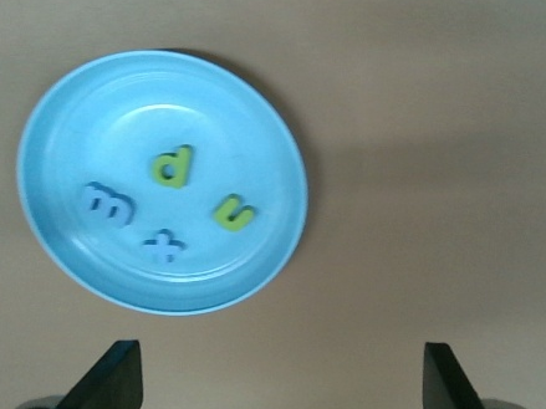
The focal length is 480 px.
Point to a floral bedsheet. no floral bedsheet visible
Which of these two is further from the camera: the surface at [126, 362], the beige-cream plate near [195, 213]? not visible
